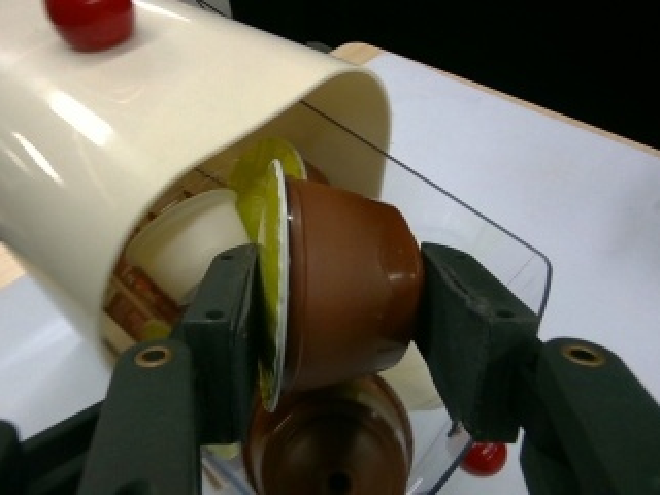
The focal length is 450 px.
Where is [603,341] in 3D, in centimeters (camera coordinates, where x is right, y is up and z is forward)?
(18.3, -6.3, 31.1)

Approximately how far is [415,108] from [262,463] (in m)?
0.446

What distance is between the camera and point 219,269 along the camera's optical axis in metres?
0.091

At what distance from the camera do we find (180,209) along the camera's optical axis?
0.547 ft

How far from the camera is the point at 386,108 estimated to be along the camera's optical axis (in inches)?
6.43

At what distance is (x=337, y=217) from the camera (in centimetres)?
9.1

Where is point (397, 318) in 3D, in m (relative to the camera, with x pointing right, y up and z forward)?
(0.013, -0.014, 0.092)

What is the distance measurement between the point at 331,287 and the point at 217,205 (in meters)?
0.106

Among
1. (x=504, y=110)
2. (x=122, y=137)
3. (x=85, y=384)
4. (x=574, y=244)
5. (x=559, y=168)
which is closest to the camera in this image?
(x=122, y=137)

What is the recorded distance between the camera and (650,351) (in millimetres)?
307

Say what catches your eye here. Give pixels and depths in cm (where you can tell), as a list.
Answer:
- brown coffee capsule (351, 287): 8.6 cm
- clear tray (485, 248)
- cream dispenser (104, 155): 10.7 cm

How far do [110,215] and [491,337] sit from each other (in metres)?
0.082

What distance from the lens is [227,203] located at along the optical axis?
182 mm

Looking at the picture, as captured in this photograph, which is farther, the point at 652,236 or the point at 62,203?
the point at 652,236

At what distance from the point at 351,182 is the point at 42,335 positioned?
0.845 feet

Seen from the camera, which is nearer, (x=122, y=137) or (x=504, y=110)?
(x=122, y=137)

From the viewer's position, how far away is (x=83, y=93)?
0.120 meters

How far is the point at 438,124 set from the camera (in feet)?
1.550
